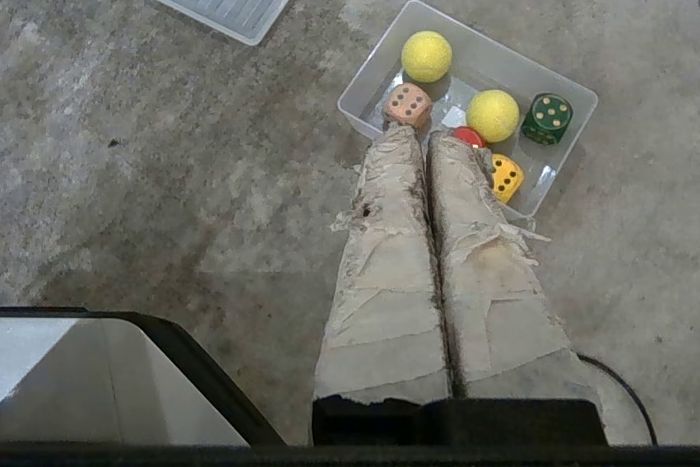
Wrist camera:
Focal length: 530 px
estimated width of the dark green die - 5 cm
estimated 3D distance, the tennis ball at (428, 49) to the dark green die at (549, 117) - 17 cm
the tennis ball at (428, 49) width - 6 cm
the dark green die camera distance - 63 cm
